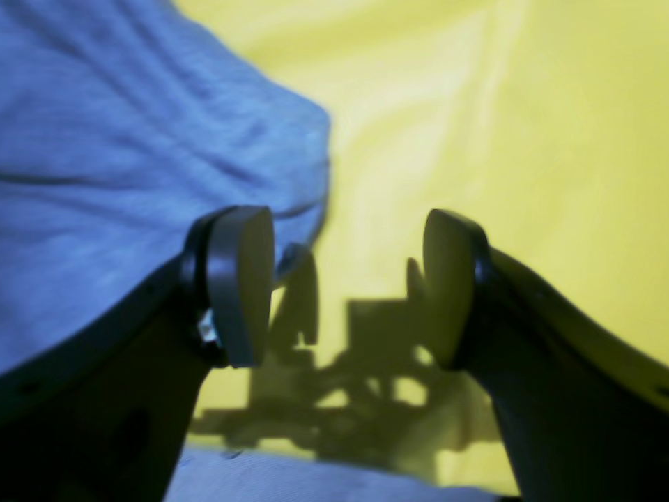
From the viewpoint of this shot, is the spot at (161, 33) under 300 millimetres away? Return a boolean. true
Could you check if the spot at (358, 129) is closer to the camera than 390 millimetres? Return a boolean. true
Tell me the distance from the camera to the spot at (543, 295). (in mm) The camera is 75 millimetres from the spot at (543, 295).
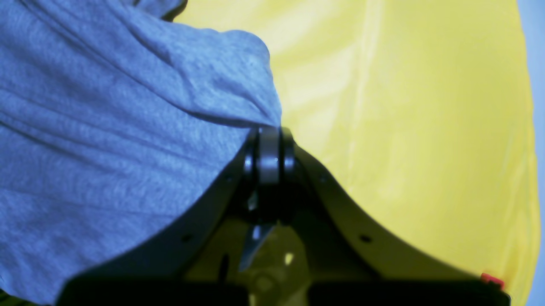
From the viewpoint of this shot, is the spot at (84, 114) under 240 millimetres away? Return a boolean. true
Could you check if the spot at (423, 112) is closer to the camera than 500 millimetres? Return a boolean. true
Tell me the distance from the camera to the spot at (130, 215). (in mm) The camera is 169 millimetres from the spot at (130, 215).
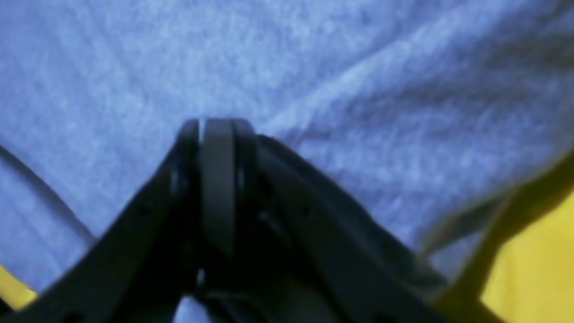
From the viewpoint of this shot, is the spot at (562, 263) under 110 millimetres away? Return a boolean. false
Could you check if the spot at (166, 88) is closer to the camera than 100 millimetres? Return a boolean. false
Tell me the distance from the camera to the spot at (530, 235). (in mm) The camera is 159 millimetres from the spot at (530, 235).
